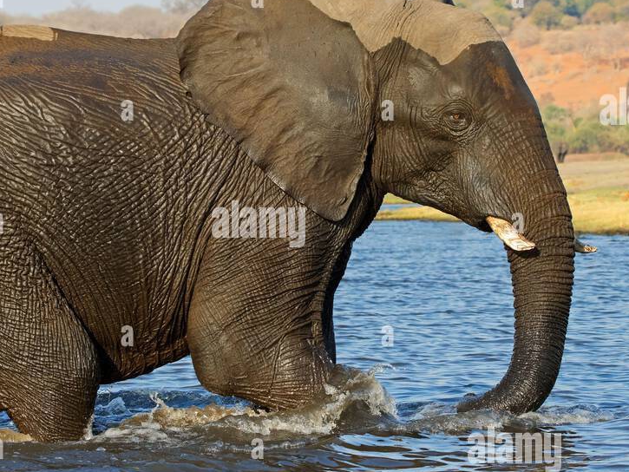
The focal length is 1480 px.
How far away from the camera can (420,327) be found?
16979 millimetres

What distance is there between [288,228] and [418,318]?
9.73 meters

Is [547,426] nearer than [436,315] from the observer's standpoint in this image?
Yes

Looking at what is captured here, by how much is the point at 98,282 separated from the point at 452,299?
12461 mm

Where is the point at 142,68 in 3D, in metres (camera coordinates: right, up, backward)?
(-1.01, 0.98, -8.63)

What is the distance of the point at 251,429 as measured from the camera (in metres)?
9.23

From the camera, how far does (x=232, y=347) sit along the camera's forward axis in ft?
27.9

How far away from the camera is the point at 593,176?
4354 cm

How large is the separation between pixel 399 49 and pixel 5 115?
2.27 meters

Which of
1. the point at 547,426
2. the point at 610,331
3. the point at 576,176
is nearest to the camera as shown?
the point at 547,426

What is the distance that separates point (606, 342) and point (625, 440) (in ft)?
18.3

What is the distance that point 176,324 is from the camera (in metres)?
8.76

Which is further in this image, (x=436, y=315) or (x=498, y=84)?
(x=436, y=315)

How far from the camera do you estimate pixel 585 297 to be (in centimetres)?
2022

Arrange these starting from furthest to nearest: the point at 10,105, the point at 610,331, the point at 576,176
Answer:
the point at 576,176 > the point at 610,331 > the point at 10,105

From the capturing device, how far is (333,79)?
852cm

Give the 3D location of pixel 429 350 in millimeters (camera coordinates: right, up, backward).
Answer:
(1140, -1137, -14738)

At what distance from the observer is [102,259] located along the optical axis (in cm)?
841

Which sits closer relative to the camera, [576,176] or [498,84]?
[498,84]

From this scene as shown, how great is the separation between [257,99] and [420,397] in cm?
395

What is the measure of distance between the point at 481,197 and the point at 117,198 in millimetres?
2080

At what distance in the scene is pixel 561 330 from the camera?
8.81m

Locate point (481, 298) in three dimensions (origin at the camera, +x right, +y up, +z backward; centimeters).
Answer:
(232, -87, -2059)
